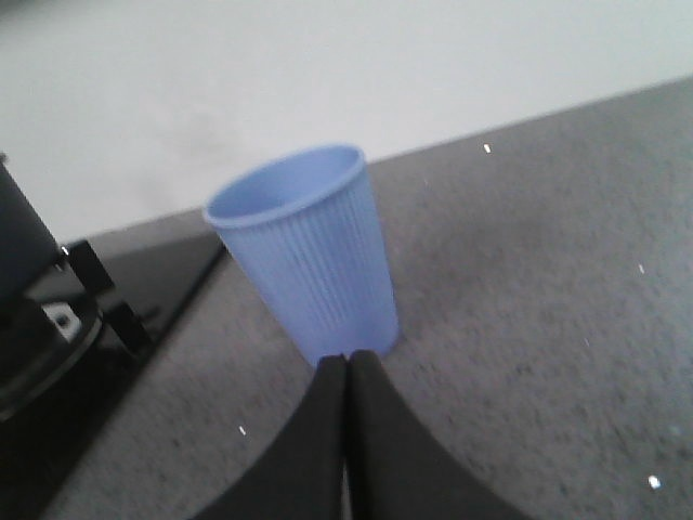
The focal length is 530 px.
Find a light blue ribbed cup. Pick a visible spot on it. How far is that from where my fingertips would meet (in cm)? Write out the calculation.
Where the fingertips would meet: pixel (353, 392), depth ~ 11.7 cm
Light blue ribbed cup: pixel (297, 222), depth ~ 21.3 cm
Ahead = object depth - fingertip depth = 21.3 - 11.7 = 9.6 cm
Right of the fingertips ~ -2.2 cm
Down from the fingertips ~ -4.2 cm
Distance = sqrt(ahead**2 + right**2 + down**2) = sqrt(9.6**2 + (-2.2)**2 + (-4.2)**2) = 10.7 cm
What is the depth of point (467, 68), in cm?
52.1
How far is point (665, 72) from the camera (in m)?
0.505
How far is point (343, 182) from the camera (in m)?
0.212
